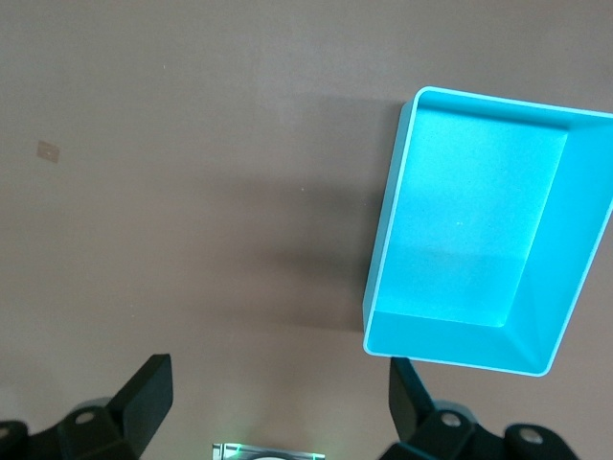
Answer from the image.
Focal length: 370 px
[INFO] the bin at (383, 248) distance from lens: 0.433 meters
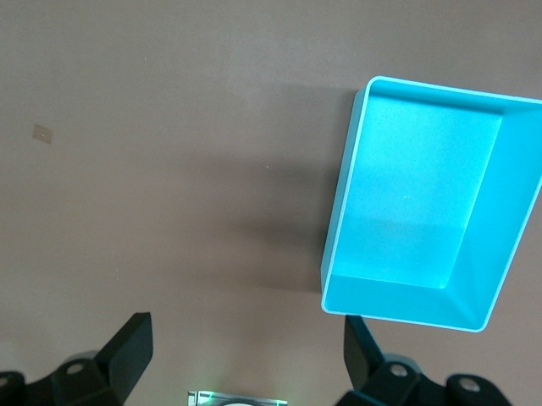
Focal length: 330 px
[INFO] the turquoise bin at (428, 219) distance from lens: 0.525 meters
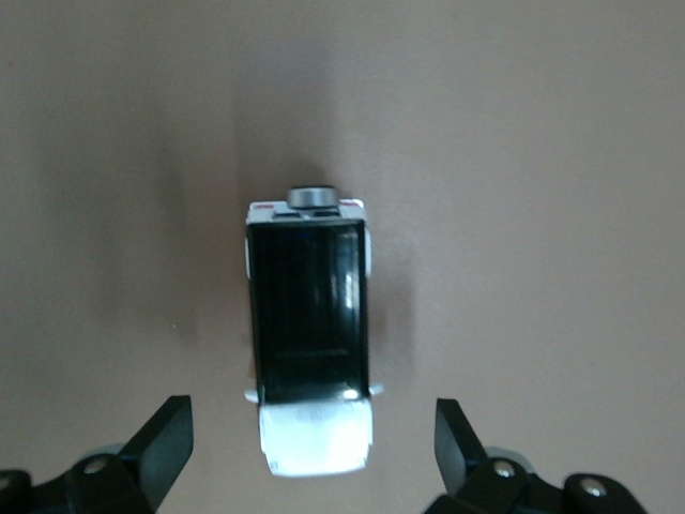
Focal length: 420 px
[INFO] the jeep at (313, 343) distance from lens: 0.158 meters
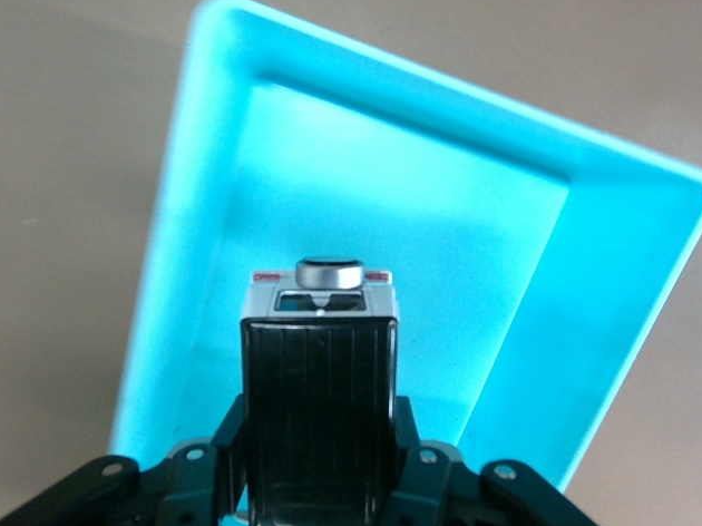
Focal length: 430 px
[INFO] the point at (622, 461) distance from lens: 0.369 meters
